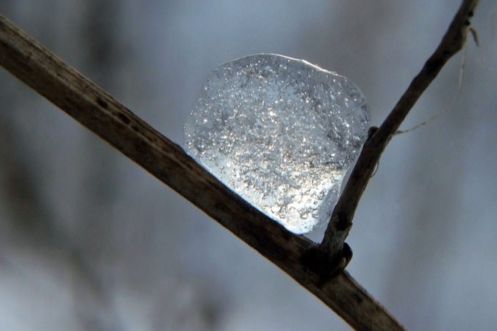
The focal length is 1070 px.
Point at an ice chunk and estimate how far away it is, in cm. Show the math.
Location: (279, 134)
Edges: (205, 86), (342, 177)
Size in pixels = √((342 - 205)² + (177 - 86)²) = 164 px
Real size ≈ 1.6 cm
Distance = focal length · real size / size in pixels = 1070 · 1.6 / 164 = 10.4 cm
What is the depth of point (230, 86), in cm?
10.4
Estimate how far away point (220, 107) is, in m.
0.104
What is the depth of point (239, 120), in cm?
10.3
